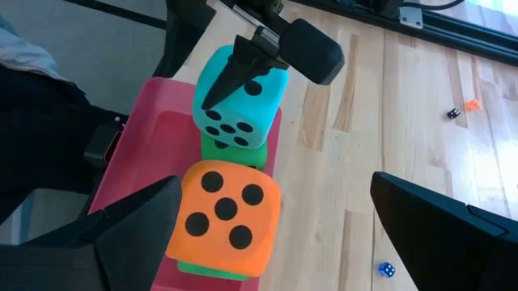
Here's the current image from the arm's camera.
In image terms, is the teal die located at 236,122 left of the end effector?
yes
Test item: indicate whether the green die located at 216,150 is located left or right of the gripper.
left
The orange die located at 225,229, left of the hand or right of it?
left
How deep is the green die located at 216,150 relative to the fingertips, in the gripper's pointing direction? Give it in mm. No need to be exact.
184 millimeters
Does reaching the small blue die located at 385,269 mean moving the hand left or right?
right
Let me know the depth of the teal die located at 236,122. Give it in mm. No need to be exact.
252 millimeters
After going 39 millimeters forward, am I still short of the orange die located at 225,229?
yes
